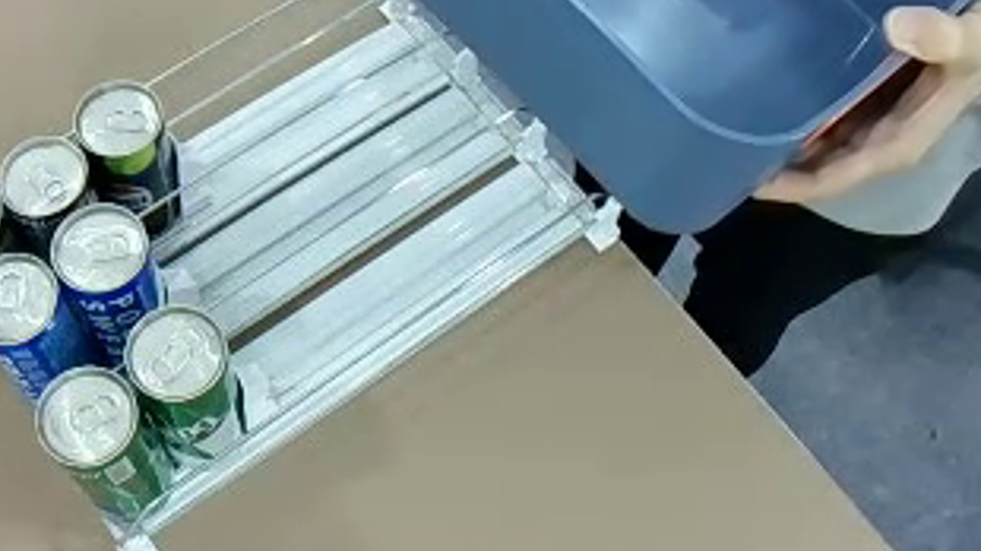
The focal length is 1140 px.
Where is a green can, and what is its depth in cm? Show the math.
Location: (178, 356)
Endpoints: (141, 395), (232, 371)
Apparent size = sqrt((232 - 141)**2 + (395 - 371)**2) = 94 px
Actual size ~ 4.7 cm
Distance = focal length * actual size / apparent size = 1140 * 4.7 / 94 = 57.0 cm
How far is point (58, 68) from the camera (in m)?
0.783
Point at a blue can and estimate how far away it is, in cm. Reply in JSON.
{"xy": [17, 315], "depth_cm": 55.7}
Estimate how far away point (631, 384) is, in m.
0.720
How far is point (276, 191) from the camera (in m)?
0.750
